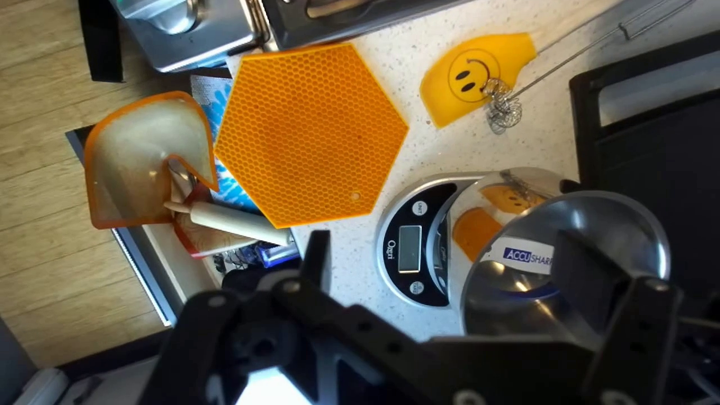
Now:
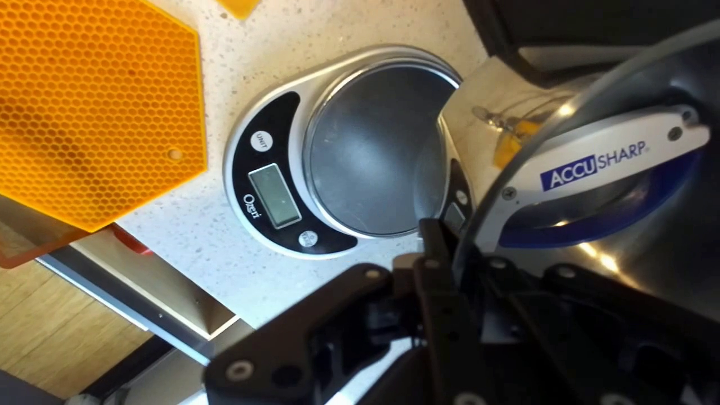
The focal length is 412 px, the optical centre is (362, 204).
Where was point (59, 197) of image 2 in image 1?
[271, 197]
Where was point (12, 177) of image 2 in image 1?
[251, 174]
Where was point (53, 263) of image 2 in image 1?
[125, 237]
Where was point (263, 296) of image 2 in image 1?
hidden
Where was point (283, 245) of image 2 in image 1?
[397, 285]
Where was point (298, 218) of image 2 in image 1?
[417, 270]
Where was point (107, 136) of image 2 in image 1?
[323, 169]
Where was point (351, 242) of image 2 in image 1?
[444, 302]
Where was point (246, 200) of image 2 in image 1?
[389, 244]
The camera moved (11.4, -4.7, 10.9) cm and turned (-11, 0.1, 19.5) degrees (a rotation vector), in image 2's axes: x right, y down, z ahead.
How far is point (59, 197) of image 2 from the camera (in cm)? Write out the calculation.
Match in image 1: (271, 197)
Lens distortion: small
Corrected for the turn = (271, 197) rotated by (11, -0.1, -19.5) degrees = (258, 150)
Shift in x = 258 - 59 = 199 px
Pixels from centre = 258 - 362 = -104 px
Depth = (focal length * move right - pixels from centre * move ahead) / shift = (412 * 11.4 - (-104) * 10.9) / 199 = (4696.8 - (-1133.6)) / 199 = 5830.4 / 199 = 29.3 cm
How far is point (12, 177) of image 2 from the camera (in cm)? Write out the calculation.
Match in image 1: (251, 174)
Lens distortion: small
Corrected for the turn = (251, 174) rotated by (11, -0.1, -19.5) degrees = (230, 134)
Shift in x = 230 - 12 = 218 px
Pixels from centre = 230 - 362 = -132 px
Depth = (focal length * move right - pixels from centre * move ahead) / shift = (412 * 11.4 - (-132) * 10.9) / 218 = (4696.8 - (-1438.8)) / 218 = 6135.6 / 218 = 28.1 cm
